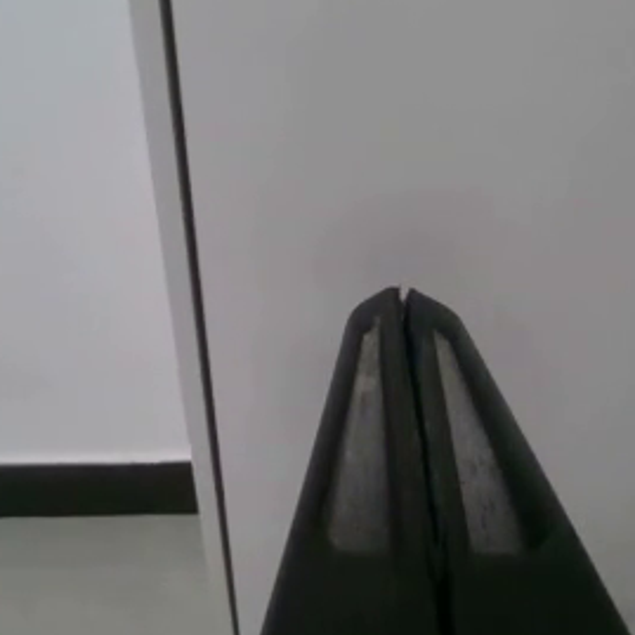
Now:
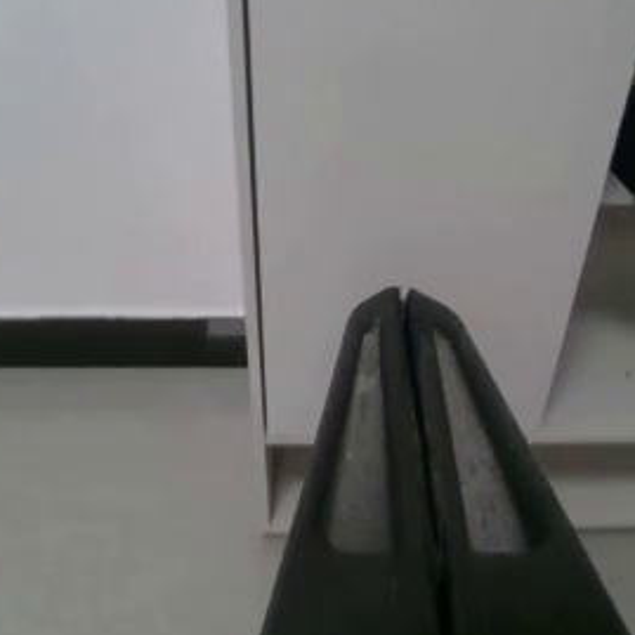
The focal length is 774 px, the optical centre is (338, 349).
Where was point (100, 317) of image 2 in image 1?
[32, 462]
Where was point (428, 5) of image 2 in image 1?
[465, 184]
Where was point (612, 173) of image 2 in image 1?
out of view
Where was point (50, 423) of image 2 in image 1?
out of view
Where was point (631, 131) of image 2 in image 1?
out of view
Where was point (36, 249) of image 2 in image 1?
out of view
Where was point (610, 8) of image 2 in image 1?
out of view
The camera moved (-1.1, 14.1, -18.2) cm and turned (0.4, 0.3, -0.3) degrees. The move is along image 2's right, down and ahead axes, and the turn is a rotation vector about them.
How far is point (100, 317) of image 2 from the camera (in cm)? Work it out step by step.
Same point in image 1: (32, 462)
Lens distortion: small
Corrected for the turn = (32, 462) rotated by (-0.4, -0.3, 0.3) degrees = (26, 466)
Parallax in y = 466 − 317 = 149 px
Pixels from centre = 466 − 349 = 117 px
Depth = (focal length × move down − pixels from centre × move ahead) / parallax = (774 × 14.1 − 117 × (-18.2)) / 149 = (10913.4 − (-2129.4)) / 149 = 13042.8 / 149 = 87.5 cm
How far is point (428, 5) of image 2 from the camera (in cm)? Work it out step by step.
Same point in image 1: (465, 184)
Lens distortion: small
Corrected for the turn = (465, 184) rotated by (-0.4, -0.3, 0.3) degrees = (462, 190)
Parallax in y = 190 − 5 = 185 px
Pixels from centre = 190 − 349 = -159 px
Depth = (focal length × move down − pixels from centre × move ahead) / parallax = (774 × 14.1 − (-159) × (-18.2)) / 185 = (10913.4 − 2893.8) / 185 = 8019.6 / 185 = 43.3 cm
